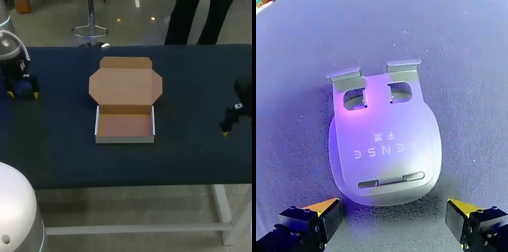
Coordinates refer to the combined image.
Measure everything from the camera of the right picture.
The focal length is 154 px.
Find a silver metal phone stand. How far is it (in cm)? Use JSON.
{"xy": [384, 151], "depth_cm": 9.2}
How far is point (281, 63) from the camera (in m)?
0.11
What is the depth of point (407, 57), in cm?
11.3
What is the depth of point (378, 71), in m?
0.11
